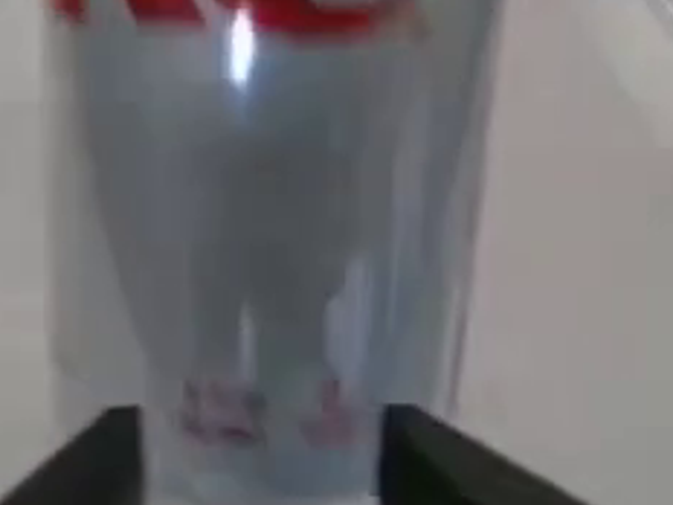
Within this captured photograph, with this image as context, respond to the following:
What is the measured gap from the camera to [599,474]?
0.205m

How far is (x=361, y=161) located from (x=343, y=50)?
0.013 metres

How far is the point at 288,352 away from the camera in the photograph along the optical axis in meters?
0.119

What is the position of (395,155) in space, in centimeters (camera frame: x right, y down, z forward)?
(0.6, -1.1, 11.3)

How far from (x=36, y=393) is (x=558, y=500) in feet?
0.440

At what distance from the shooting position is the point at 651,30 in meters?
0.351

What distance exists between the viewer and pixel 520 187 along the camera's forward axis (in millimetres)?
273

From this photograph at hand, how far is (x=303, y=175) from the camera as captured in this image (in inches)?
4.32

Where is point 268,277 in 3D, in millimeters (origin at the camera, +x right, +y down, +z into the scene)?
(-8, 3, 114)

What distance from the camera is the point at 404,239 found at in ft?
0.388

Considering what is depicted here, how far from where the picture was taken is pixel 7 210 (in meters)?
0.227

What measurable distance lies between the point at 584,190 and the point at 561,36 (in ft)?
0.268

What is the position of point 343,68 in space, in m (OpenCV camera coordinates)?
(0.000, -0.020, 0.106)

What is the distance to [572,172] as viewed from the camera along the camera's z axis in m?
0.282

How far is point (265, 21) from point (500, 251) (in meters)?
0.159

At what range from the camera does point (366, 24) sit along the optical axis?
10.6cm
